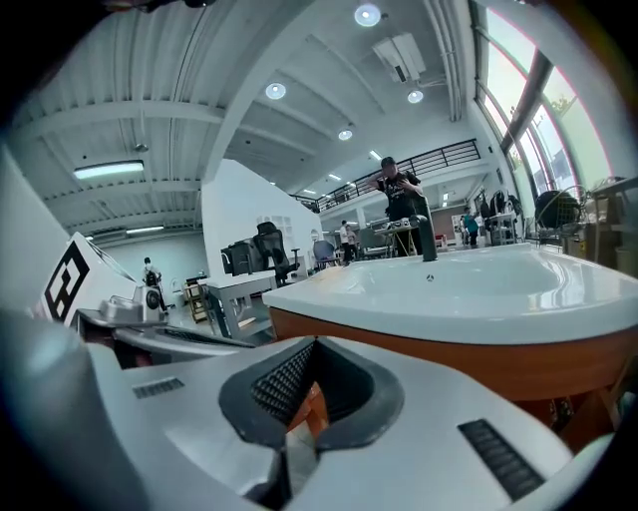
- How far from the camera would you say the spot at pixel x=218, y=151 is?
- 1.68 meters
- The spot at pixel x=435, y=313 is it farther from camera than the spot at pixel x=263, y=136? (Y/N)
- N
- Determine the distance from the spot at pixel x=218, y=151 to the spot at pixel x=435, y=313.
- 2.78 meters
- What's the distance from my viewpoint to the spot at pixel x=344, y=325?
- 0.18 meters
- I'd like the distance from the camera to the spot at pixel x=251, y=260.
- 2.47 meters
